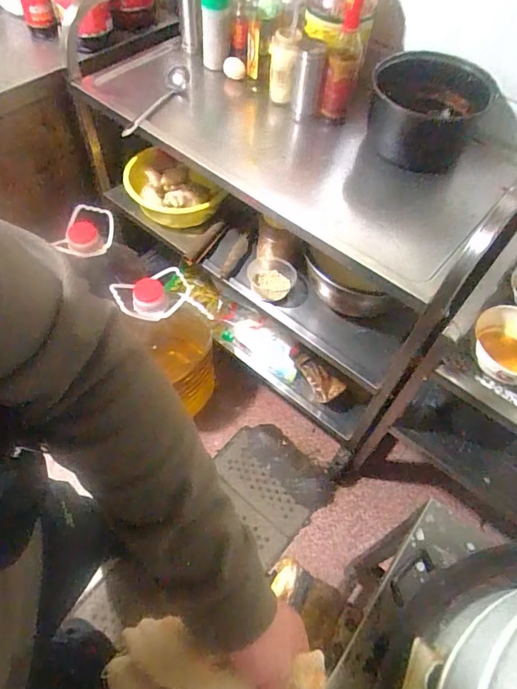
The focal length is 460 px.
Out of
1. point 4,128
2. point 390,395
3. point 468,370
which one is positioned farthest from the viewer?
point 4,128

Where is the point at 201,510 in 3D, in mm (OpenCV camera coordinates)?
(-42, 122, 339)

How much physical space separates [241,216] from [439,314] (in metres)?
0.584

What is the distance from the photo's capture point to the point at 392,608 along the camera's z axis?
2.009 feet

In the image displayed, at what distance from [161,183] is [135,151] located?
100 mm

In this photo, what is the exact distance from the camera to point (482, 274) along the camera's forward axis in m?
0.802

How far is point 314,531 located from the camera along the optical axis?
1.284 m

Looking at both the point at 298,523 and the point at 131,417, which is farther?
the point at 298,523

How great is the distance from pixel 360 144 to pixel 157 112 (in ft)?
1.473

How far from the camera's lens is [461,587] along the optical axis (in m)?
0.585

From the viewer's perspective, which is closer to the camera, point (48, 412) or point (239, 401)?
point (48, 412)

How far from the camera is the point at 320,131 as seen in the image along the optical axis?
1.024m

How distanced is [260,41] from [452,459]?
39.74 inches

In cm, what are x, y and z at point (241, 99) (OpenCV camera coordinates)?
(-4.0, -57.6, 108.7)

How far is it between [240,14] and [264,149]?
0.303m

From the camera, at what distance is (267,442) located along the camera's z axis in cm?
141.5

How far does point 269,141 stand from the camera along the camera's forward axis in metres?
1.099

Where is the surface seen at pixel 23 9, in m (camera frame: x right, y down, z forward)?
(-0.512, -0.730, 1.006)

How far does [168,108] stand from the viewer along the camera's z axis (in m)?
1.038

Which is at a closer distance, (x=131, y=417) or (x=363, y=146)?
(x=131, y=417)

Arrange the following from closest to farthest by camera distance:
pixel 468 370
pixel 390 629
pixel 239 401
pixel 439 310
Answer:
pixel 390 629, pixel 439 310, pixel 468 370, pixel 239 401

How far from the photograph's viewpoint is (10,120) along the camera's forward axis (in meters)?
1.071

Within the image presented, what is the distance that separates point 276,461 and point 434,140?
3.075ft
